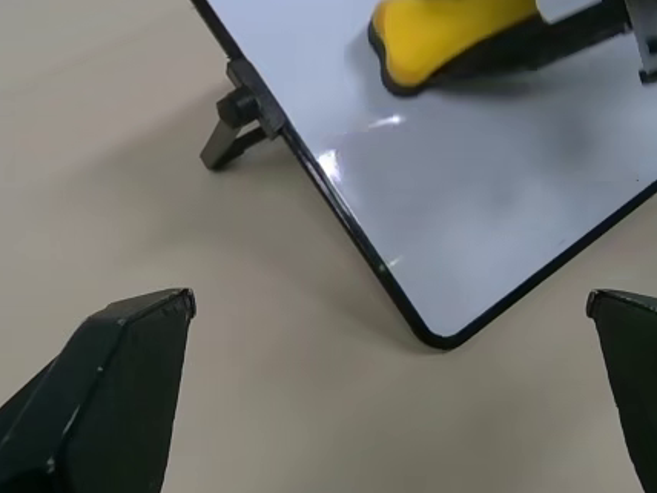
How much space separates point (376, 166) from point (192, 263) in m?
0.102

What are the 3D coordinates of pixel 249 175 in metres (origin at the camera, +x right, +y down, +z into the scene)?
(-0.041, -0.036, 0.314)

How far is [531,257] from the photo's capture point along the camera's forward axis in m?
0.244

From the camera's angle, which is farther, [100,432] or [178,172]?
[178,172]

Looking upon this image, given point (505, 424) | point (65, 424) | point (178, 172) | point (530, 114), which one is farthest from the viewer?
point (178, 172)

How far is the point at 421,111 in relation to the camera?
9.68 inches

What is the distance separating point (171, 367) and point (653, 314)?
71 millimetres

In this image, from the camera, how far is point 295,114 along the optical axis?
23.5 cm

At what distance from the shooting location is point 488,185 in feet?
0.807

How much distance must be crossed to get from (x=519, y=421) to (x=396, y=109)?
12.8 cm

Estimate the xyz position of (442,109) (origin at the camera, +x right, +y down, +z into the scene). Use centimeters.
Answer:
(4.7, -5.6, 24.8)

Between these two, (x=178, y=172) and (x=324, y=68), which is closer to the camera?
(x=324, y=68)

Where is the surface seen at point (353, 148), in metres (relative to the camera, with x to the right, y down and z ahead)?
(0.010, -0.038, 0.237)

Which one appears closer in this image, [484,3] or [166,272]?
[484,3]

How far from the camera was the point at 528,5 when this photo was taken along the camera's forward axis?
0.226 meters

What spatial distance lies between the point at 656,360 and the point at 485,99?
18.8 centimetres

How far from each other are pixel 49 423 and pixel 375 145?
0.192 meters

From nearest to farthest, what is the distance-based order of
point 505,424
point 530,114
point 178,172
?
point 505,424, point 530,114, point 178,172

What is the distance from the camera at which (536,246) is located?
0.805 feet

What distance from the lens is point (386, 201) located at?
23.5cm

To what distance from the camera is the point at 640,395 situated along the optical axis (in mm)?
86

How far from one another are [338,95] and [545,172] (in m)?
0.093

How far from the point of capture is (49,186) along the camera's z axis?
13.19 inches
